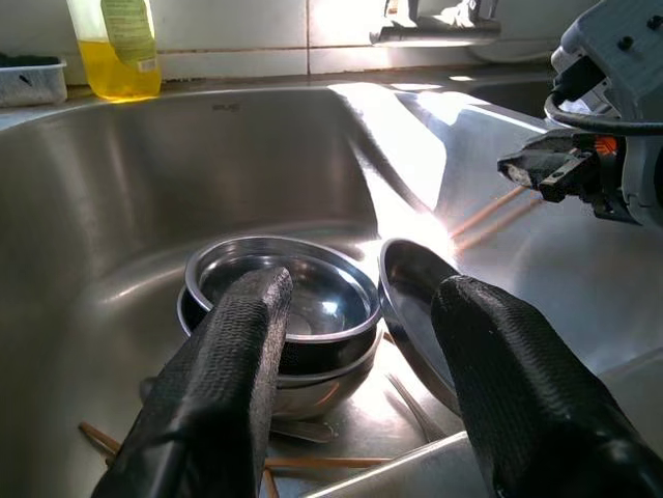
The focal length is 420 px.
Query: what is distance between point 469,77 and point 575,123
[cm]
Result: 41.7 cm
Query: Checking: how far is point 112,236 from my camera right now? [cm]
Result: 41.8 cm
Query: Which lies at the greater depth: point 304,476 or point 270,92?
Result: point 270,92
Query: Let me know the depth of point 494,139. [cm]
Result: 40.8 cm
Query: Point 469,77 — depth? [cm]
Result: 57.2 cm
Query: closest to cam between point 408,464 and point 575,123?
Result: point 408,464
